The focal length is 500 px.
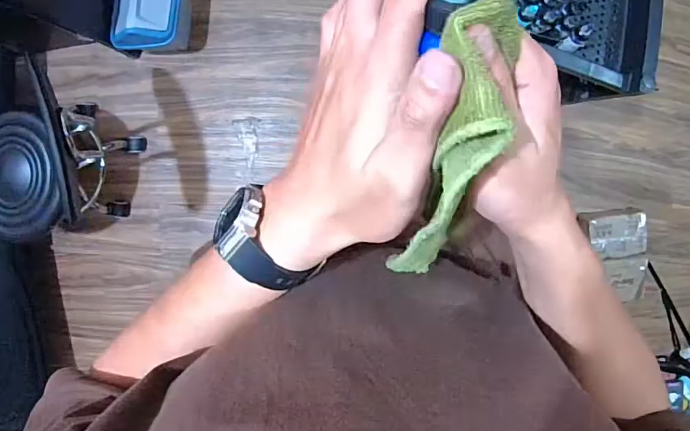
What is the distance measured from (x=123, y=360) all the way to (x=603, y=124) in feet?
5.119

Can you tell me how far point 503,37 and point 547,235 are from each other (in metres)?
0.109

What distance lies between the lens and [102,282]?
140.0 cm

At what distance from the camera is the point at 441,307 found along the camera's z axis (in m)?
0.318

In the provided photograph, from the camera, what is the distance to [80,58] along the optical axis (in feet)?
4.280

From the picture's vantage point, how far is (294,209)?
0.826 ft

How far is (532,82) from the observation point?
0.692 feet

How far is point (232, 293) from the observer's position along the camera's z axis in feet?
0.908

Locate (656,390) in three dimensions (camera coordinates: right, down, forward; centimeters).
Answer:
(23.9, 12.5, 31.2)

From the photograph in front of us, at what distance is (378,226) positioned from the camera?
230mm

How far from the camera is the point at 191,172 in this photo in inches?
54.09

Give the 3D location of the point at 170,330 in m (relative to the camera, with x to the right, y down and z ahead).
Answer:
(-0.106, 0.067, 0.284)

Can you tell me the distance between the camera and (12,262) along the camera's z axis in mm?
1114

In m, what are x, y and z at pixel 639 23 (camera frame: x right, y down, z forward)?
(0.450, -0.317, 0.645)

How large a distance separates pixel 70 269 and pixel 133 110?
1.751 ft

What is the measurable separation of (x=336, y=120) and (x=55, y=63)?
145.7 centimetres
